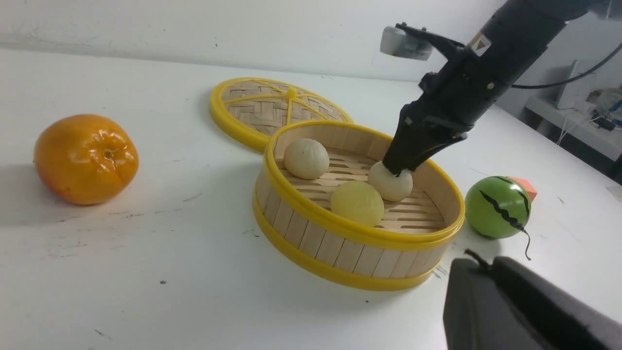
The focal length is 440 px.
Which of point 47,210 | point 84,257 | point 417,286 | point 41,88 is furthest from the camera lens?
point 41,88

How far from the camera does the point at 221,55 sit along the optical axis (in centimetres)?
76.9

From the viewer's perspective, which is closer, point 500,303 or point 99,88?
point 500,303

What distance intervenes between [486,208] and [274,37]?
485 mm

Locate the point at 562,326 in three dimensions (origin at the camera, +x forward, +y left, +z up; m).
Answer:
(0.087, -0.049, -0.029)

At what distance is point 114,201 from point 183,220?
6.6 centimetres

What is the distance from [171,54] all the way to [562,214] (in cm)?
67.0

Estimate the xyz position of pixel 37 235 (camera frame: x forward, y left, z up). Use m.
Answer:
(0.357, 0.223, -0.044)

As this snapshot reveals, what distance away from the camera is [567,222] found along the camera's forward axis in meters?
0.66

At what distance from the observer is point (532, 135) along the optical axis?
0.97 metres

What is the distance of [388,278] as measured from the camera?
1.356ft

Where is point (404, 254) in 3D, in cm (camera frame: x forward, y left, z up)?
(40.1, -8.3, -6.8)

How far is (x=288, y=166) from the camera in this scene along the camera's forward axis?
0.48m

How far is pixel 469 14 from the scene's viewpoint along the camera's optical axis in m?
0.99

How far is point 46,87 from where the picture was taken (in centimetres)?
54.5

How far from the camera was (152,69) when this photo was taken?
26.89 inches

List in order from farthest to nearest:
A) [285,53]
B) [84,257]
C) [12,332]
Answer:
[285,53]
[84,257]
[12,332]

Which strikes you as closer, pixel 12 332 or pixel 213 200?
pixel 12 332

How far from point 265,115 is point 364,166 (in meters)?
0.15

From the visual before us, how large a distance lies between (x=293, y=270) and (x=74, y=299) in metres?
0.18

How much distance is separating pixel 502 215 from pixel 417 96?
0.50 metres

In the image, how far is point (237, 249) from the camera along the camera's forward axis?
0.41 metres

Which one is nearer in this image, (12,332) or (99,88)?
(12,332)
